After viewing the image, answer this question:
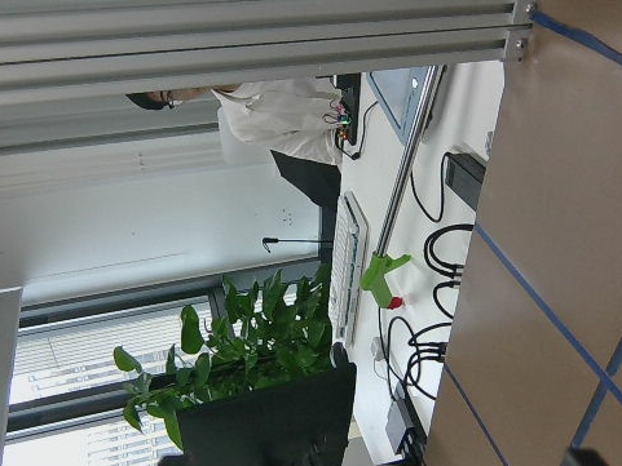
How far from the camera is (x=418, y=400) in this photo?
3.719ft

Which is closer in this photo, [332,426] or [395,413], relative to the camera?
[332,426]

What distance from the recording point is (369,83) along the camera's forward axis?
3.546 ft

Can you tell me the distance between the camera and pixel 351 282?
55.19 inches

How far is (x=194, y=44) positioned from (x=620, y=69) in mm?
316

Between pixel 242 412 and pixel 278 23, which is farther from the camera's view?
pixel 242 412

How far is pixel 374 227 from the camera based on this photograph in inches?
49.59

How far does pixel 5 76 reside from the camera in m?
0.43

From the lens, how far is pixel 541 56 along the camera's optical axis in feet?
1.72

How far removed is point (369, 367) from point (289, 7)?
1.11m

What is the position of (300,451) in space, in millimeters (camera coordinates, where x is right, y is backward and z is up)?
(-20, -1152, -422)

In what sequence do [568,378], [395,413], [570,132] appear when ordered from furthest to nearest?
[395,413]
[568,378]
[570,132]

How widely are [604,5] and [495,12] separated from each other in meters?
0.09

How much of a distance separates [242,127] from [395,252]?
2.287 ft

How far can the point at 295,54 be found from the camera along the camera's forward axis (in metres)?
0.48

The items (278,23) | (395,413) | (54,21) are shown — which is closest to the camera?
(54,21)

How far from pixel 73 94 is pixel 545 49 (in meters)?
0.39

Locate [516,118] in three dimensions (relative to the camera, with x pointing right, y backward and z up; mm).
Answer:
(197, -574, 110)

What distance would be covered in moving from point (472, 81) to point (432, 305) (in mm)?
402

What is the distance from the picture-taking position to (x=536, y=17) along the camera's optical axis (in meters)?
0.51

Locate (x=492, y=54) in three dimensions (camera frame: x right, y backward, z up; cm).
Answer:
(16.0, -53.0, 15.7)

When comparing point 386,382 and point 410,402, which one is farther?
point 386,382

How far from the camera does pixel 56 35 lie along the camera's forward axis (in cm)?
43.0
